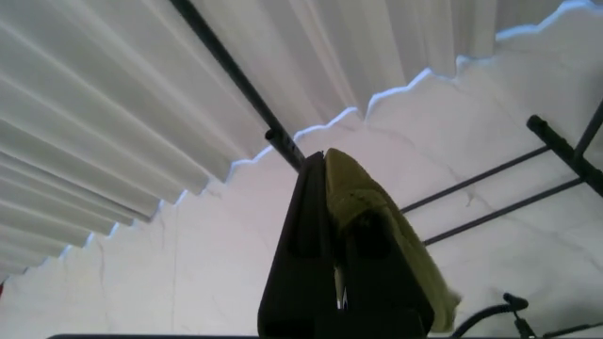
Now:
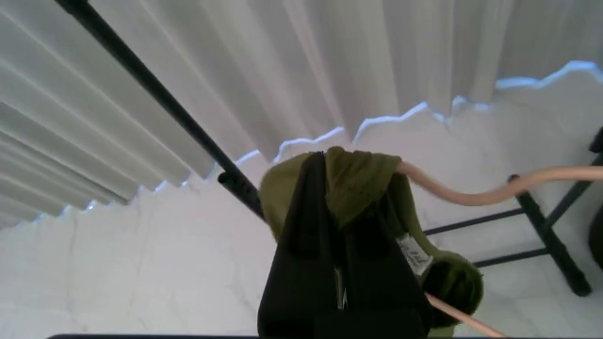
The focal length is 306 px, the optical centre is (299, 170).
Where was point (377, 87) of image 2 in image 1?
[381, 59]
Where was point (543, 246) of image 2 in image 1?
[576, 176]
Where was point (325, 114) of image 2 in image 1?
[334, 97]
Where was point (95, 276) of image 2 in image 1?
[131, 296]
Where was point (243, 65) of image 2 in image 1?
[250, 56]
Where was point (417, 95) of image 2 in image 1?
[420, 62]
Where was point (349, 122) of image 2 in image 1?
[360, 100]
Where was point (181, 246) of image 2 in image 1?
[213, 250]
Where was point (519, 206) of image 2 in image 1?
[544, 144]
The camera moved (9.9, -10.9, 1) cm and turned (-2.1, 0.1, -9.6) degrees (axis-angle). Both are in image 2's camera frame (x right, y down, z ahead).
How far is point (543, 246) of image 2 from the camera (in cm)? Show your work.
Match in image 1: (576, 176)
Lens distortion: small
With the camera's turn undone = (576, 176) rotated by (2.1, -0.1, 9.6) degrees = (570, 211)
Parallax in y = 211 - 246 = -35 px
Pixels from centre = 211 - 170 = 41 px
Depth = (focal length * move down - pixels from centre * move ahead) / parallax = (306 * (-10.9) - 41 * 1) / (-35) = (-3335.4 - 41) / (-35) = -3376.4 / (-35) = 96.5 cm
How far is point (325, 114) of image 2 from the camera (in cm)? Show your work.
Match in image 1: (334, 97)
Lens distortion: small
With the camera's turn undone = (334, 97) rotated by (2.1, -0.1, 9.6) degrees = (347, 92)
Parallax in x = 347 - 325 = 22 px
Pixels from centre = 347 - 299 = 48 px
Depth = (focal length * move right - pixels from centre * move ahead) / parallax = (306 * 9.9 - 48 * 1) / 22 = (3029.4 - 48) / 22 = 2981.4 / 22 = 135.5 cm
